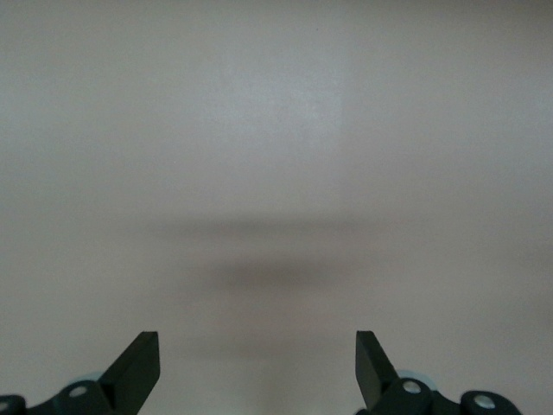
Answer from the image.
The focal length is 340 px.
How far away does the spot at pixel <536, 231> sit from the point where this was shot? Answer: Roughly 58.3 cm from the viewpoint.
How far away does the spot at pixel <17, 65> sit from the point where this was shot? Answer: Roughly 52.8 cm from the viewpoint.
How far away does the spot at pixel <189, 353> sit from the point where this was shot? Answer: Roughly 60.7 cm from the viewpoint.
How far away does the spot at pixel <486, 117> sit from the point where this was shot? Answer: Roughly 55.2 cm from the viewpoint.
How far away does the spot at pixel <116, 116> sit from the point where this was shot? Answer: Roughly 54.3 cm from the viewpoint.
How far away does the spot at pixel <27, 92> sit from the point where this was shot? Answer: Roughly 53.5 cm from the viewpoint.
